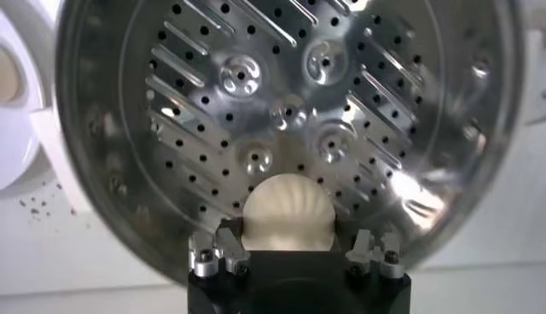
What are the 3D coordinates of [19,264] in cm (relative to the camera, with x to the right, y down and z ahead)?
(-39.3, 16.2, 42.5)

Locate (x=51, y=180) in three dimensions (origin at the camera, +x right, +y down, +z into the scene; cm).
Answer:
(-31.2, 3.1, 38.4)

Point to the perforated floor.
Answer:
(256, 102)

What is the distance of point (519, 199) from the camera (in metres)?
0.466

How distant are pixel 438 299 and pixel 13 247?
67.0 centimetres

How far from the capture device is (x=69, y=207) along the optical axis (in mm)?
400

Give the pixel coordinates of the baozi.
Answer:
(288, 212)

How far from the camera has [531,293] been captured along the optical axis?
473 mm

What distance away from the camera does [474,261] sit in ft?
1.673

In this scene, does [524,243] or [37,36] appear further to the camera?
[524,243]

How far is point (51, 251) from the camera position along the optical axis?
1.385 ft

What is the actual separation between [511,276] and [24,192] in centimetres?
81.0

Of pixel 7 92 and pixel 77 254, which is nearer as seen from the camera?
pixel 7 92

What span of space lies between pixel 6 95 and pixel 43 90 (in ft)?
0.147

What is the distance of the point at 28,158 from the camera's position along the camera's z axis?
14.38 inches

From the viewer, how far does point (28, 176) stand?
38.0 centimetres

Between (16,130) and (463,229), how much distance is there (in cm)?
68.7

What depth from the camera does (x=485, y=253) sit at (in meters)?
0.505

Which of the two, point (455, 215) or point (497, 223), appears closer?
point (455, 215)
